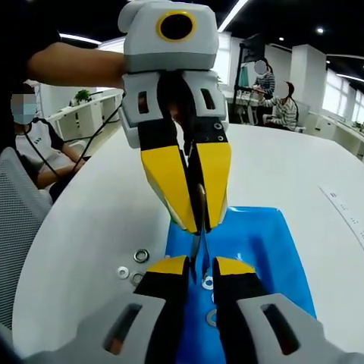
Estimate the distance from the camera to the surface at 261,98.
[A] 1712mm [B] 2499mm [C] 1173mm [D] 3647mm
[A] 1712mm

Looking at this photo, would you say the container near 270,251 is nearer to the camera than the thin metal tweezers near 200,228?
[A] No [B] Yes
[A] No

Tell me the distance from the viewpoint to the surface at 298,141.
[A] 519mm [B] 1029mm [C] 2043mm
[A] 519mm

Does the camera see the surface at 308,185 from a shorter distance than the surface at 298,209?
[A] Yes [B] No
[B] No

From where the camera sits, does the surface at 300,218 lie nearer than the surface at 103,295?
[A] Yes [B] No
[B] No

